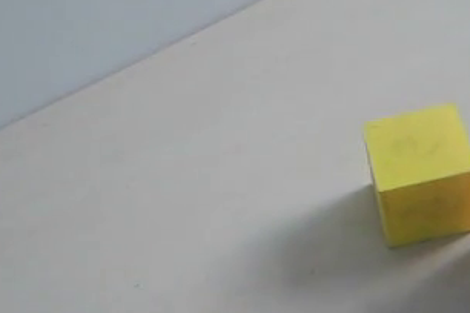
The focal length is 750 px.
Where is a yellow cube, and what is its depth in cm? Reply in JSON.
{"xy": [421, 154], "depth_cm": 46.1}
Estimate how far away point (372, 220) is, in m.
0.515
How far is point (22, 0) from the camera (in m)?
0.590
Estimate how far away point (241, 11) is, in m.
0.685
